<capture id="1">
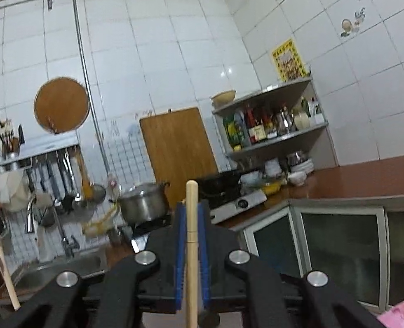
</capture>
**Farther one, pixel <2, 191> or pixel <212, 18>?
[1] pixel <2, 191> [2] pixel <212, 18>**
[2] pixel <212, 18>

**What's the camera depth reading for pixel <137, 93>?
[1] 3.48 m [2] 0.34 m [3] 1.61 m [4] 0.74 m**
[3] 1.61 m

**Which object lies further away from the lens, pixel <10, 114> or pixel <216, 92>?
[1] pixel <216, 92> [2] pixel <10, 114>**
[1] pixel <216, 92>

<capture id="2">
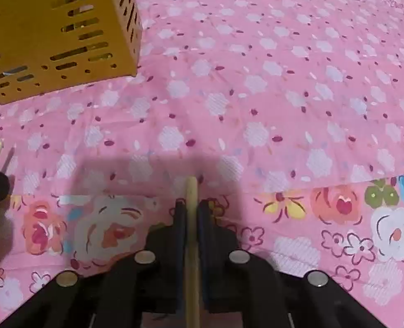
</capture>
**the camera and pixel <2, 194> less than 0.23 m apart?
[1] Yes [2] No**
[1] Yes

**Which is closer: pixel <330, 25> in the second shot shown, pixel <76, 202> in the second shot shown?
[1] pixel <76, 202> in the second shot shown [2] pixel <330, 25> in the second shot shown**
[1] pixel <76, 202> in the second shot shown

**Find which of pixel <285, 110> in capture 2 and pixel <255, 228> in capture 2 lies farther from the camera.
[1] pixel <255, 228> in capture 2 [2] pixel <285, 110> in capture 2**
[2] pixel <285, 110> in capture 2

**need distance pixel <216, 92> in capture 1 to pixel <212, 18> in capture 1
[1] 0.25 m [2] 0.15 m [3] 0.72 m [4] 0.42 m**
[3] 0.72 m

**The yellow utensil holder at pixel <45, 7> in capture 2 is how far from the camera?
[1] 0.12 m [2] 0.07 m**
[1] 0.12 m

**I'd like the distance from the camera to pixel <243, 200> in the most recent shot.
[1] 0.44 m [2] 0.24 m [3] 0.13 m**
[3] 0.13 m

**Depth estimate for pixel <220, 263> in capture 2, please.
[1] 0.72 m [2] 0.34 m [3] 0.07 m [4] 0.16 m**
[3] 0.07 m

